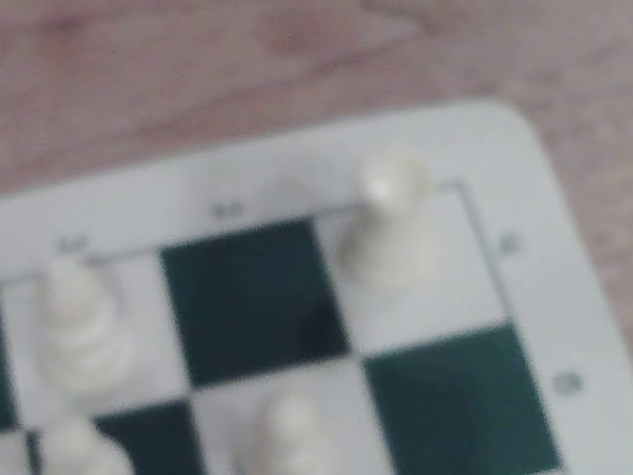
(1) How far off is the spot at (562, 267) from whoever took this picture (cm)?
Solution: 27.6 cm
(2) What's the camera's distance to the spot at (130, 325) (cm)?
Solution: 26.5 cm
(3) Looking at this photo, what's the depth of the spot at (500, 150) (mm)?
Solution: 293 mm
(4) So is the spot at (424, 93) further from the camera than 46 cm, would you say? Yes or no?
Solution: no
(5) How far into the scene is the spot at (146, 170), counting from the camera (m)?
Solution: 0.287 m
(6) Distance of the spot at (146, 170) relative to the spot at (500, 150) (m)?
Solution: 0.088 m
